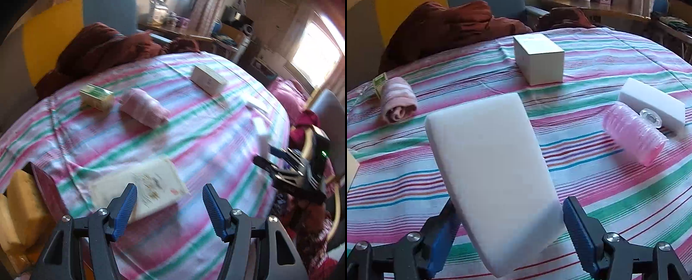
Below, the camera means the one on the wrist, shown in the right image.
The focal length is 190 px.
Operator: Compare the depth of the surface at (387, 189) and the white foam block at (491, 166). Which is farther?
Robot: surface at (387, 189)
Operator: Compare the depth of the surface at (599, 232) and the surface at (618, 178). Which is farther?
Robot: surface at (618, 178)
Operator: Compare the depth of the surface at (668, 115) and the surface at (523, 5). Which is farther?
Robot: surface at (523, 5)
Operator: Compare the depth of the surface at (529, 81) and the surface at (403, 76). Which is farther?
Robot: surface at (403, 76)
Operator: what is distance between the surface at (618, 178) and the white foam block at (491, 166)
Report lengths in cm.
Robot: 11.5
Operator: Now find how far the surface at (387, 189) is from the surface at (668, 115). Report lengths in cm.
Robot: 32.4
